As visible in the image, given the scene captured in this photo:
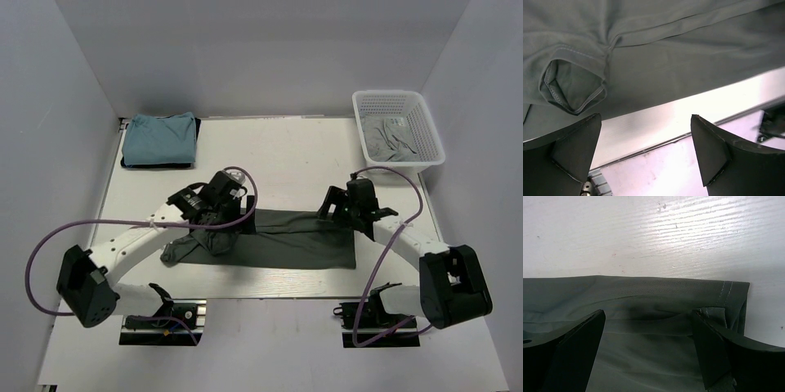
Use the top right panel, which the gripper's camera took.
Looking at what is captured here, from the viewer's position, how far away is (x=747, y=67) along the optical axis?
314 millimetres

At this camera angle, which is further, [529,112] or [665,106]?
[665,106]

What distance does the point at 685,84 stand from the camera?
28.9cm

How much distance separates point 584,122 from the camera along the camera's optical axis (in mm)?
118

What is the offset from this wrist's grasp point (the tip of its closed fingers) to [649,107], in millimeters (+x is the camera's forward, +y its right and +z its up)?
(137, 2, 2)

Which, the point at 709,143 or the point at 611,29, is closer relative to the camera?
the point at 709,143

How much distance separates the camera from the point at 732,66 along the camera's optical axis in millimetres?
302

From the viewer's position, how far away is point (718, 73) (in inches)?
11.84

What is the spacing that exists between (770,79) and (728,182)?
1.175 ft

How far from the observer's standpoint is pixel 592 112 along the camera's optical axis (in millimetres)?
260

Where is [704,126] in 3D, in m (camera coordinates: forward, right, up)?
(0.111, 0.037, -0.019)

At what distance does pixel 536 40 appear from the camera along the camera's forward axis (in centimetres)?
20.0

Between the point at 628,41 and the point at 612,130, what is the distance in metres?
0.152

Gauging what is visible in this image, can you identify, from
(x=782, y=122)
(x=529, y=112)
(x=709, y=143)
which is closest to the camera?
(x=709, y=143)

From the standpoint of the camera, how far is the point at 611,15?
21.2 centimetres

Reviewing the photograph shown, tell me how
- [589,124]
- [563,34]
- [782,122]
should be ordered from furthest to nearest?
[782,122] > [563,34] > [589,124]

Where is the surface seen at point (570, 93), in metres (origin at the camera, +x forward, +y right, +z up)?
(0.238, -0.120, 0.010)

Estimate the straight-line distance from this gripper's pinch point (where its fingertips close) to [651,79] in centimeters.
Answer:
12.7

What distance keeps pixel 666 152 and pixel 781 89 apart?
0.998 ft

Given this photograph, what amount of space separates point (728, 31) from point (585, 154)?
0.285 metres

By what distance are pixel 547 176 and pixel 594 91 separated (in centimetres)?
18.3

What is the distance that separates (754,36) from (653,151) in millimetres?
292

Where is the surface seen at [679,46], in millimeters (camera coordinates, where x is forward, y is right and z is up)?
(257, 46, 85)

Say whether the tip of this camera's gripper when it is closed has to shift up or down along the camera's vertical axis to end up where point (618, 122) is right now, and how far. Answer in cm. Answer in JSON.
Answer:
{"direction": "down", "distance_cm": 2.4}

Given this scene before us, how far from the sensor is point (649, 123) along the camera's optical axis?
0.301 meters

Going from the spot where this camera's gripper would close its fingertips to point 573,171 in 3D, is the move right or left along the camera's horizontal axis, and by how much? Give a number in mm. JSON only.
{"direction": "left", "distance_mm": 43}
